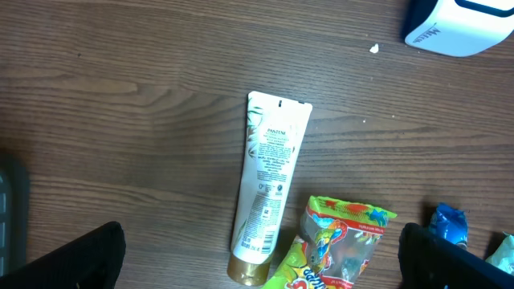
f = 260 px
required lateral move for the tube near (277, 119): right
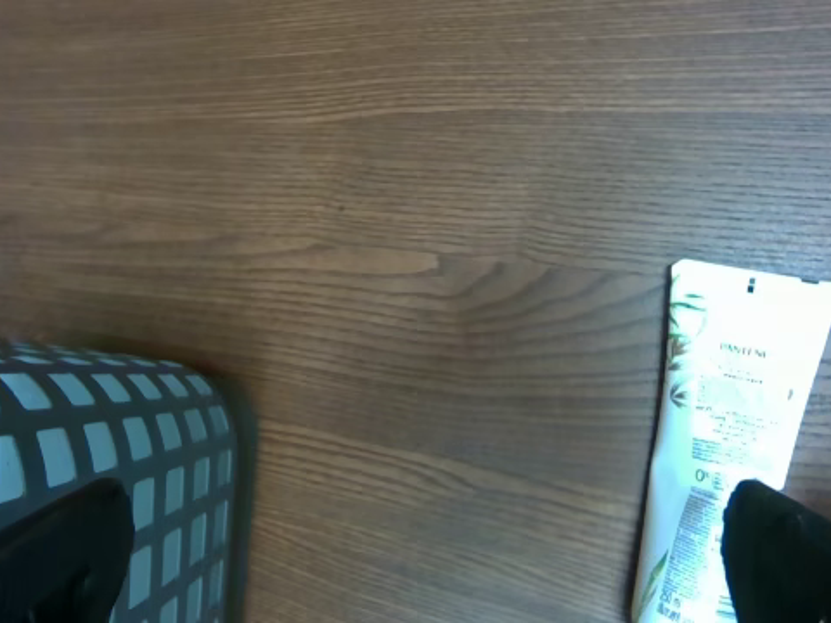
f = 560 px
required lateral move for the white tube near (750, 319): right
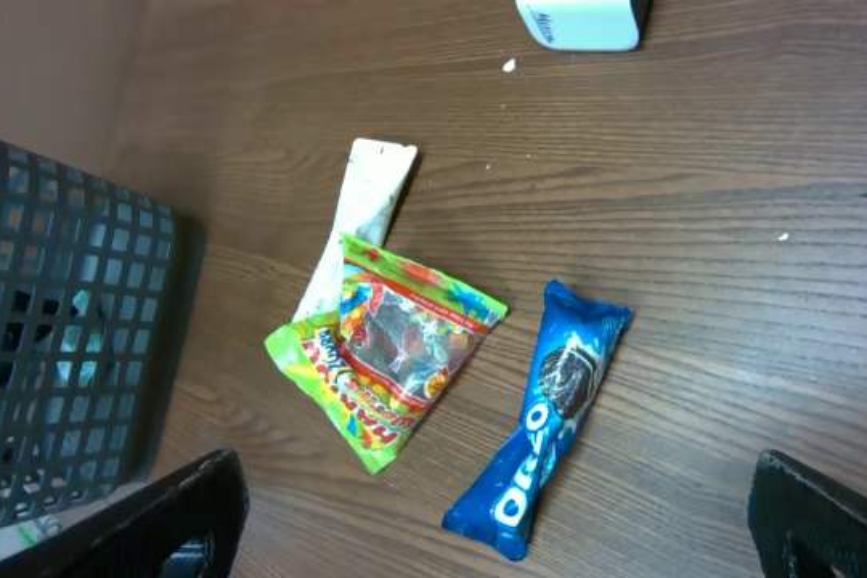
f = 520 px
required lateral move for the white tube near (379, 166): left
